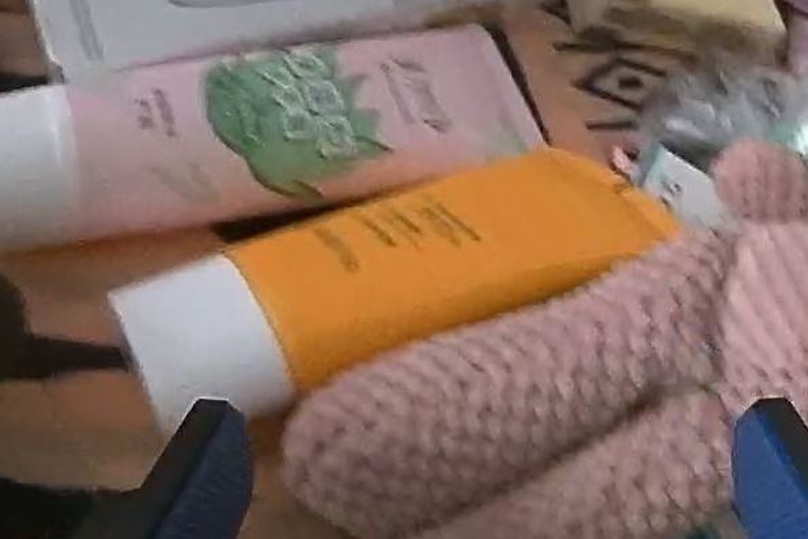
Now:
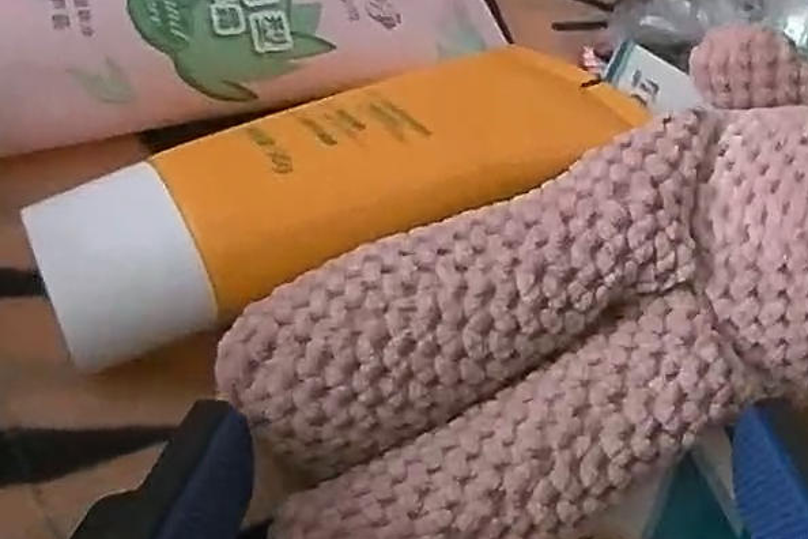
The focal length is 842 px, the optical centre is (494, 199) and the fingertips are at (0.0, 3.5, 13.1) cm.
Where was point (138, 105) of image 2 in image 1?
[215, 201]
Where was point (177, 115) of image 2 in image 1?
[248, 209]
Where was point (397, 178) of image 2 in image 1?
[450, 280]
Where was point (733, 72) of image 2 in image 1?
[751, 186]
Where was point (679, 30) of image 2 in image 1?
[703, 134]
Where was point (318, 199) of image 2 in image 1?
[382, 297]
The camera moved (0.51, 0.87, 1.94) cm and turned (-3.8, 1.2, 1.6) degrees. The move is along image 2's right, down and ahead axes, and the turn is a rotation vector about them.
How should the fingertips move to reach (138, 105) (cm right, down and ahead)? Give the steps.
In image 1: (215, 201)
Lens distortion: too large to triangulate
Estimated depth: about 15.1 cm
Right of the camera: about -6.9 cm
Down from the camera: about -1.8 cm
Offset = (right, down, depth) - fingertips = (-6.9, -1.8, 15.1) - (0.0, 3.5, 13.1) = (-6.9, -5.3, 2.0) cm
Would closing now pinch that exact spot? no
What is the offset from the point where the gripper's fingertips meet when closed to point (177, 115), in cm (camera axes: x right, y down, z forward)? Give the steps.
In image 1: (248, 209)
Lens distortion: too large to triangulate
Estimated depth: about 15.9 cm
Right of the camera: about -6.3 cm
Down from the camera: about -1.7 cm
Offset = (right, down, depth) - fingertips = (-6.3, -1.7, 15.9) - (0.0, 3.5, 13.1) = (-6.3, -5.2, 2.8) cm
Would closing now pinch that exact spot? no
